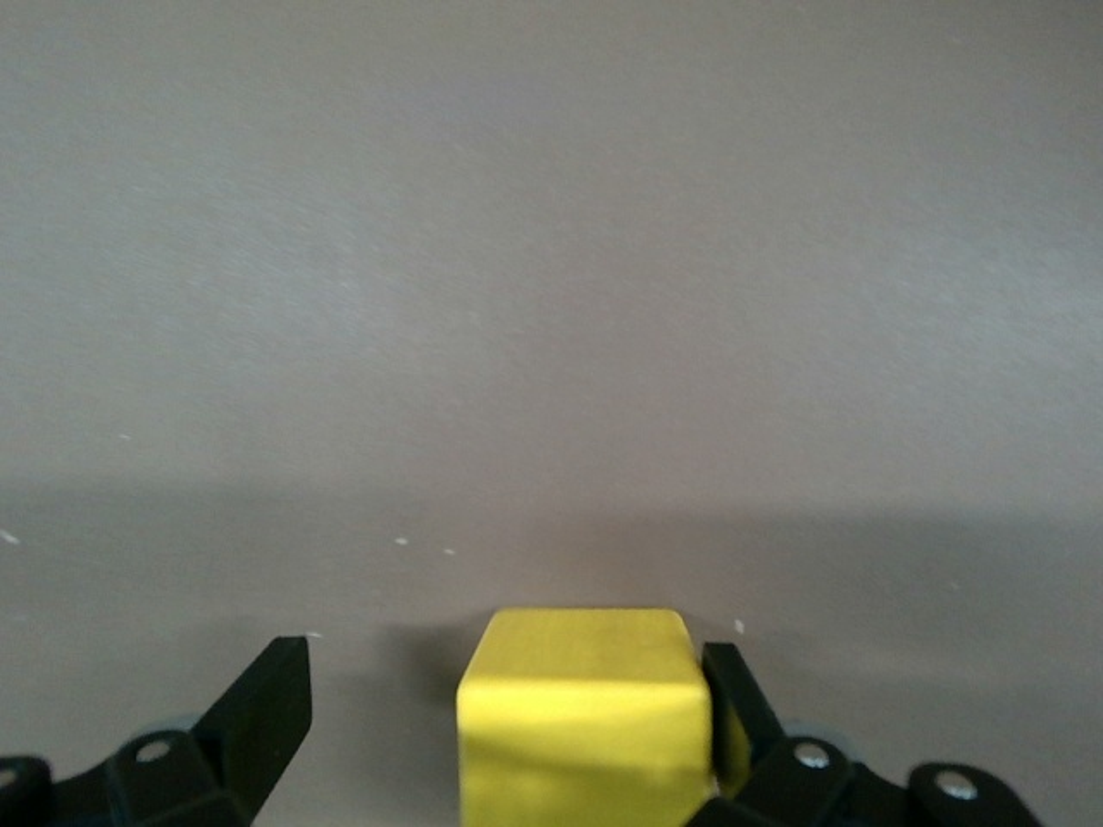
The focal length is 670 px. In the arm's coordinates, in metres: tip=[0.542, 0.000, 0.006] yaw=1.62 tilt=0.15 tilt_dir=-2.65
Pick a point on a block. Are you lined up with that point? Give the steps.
Block: at (583, 707)
Going straight down, the gripper lands at: (511, 658)
Error right in the picture ~ 0.018 m
Error up in the picture ~ 0.005 m (as if seen from straight overhead; perspective puts the point's pixel below the landing spot)
Picture right, in the arm's axes = (cos(yaw), sin(yaw)) = (cos(1.62), sin(1.62)) = (-0.049, 0.999)
Picture up, in the arm's axes = (-sin(yaw), cos(yaw)) = (-0.999, -0.049)
Move = error right * picture right + error up * picture up = 0.018 * (-0.049, 0.999) + 0.005 * (-0.999, -0.049) = (-0.006, 0.018) m
Target = tip + move = (0.542, 0.000) + (-0.006, 0.018) = (0.536, 0.018) m
Distance to move = sqrt((-0.006)**2 + 0.018**2) = 0.019 m
Lined up (within 0.02 m)? 0.019 < 0.02, so yes
